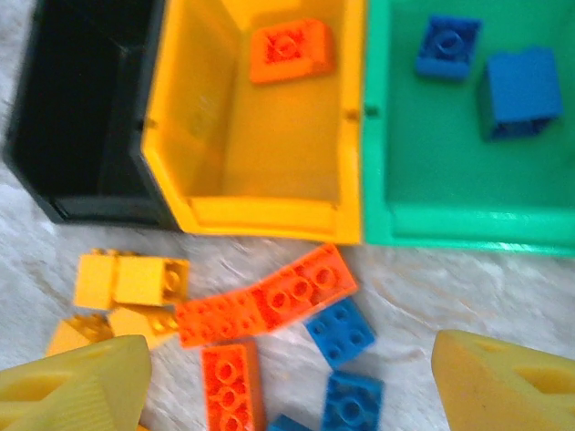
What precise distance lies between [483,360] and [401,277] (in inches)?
6.11

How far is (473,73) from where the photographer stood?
0.227 meters

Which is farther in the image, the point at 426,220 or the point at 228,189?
the point at 228,189

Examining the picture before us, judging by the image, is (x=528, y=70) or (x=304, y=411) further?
(x=304, y=411)

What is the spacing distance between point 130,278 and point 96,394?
0.631 feet

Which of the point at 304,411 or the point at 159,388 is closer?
the point at 304,411

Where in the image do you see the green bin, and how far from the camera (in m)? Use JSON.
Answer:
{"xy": [468, 192], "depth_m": 0.216}

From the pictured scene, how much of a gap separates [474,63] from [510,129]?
54 millimetres

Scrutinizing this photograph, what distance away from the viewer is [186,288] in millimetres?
267

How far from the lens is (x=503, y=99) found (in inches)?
7.50

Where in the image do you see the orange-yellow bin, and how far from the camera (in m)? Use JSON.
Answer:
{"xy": [259, 142], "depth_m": 0.266}

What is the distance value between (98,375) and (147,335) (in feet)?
0.594

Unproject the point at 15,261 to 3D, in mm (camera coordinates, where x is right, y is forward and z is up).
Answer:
(-253, 327, -42)

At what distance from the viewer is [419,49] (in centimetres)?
21.6

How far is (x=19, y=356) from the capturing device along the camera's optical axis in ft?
1.006

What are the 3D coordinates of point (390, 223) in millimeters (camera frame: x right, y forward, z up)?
(54, 188, -4)

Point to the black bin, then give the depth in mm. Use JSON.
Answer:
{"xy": [86, 115], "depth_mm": 293}

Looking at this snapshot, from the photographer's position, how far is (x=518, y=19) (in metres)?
0.223

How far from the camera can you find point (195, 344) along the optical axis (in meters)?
0.246

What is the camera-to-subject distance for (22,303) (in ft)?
1.037
